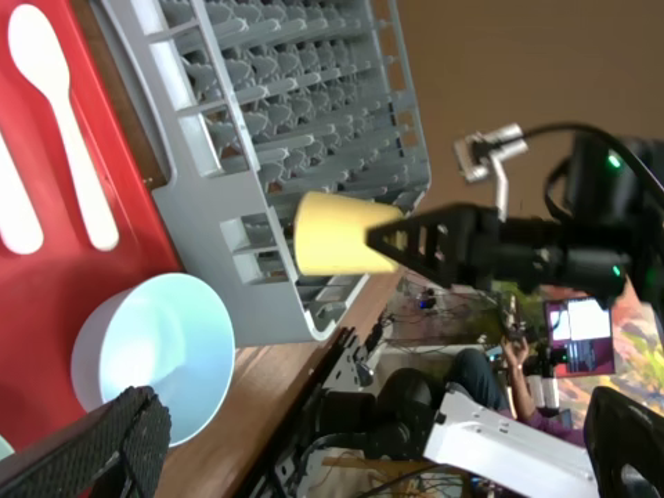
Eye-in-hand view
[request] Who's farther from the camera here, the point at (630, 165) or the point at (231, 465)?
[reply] the point at (231, 465)
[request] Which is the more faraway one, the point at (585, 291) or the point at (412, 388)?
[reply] the point at (412, 388)
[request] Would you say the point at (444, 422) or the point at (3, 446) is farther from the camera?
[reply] the point at (444, 422)
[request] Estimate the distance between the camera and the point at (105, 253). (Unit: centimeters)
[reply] 33.7 cm
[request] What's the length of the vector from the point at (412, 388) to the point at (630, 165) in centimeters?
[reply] 29.0 cm
